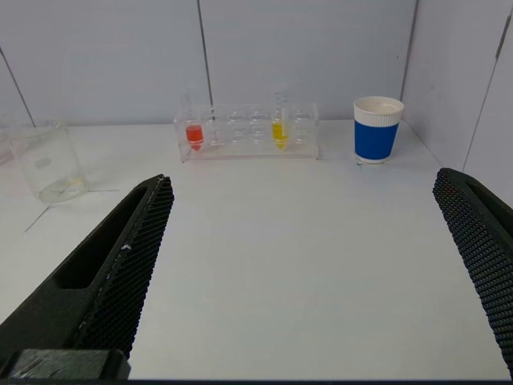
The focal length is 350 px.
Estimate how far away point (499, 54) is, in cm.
40.6
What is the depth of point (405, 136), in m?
0.66
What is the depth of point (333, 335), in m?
0.32
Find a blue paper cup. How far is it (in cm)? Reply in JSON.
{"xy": [377, 108], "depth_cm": 56.7}
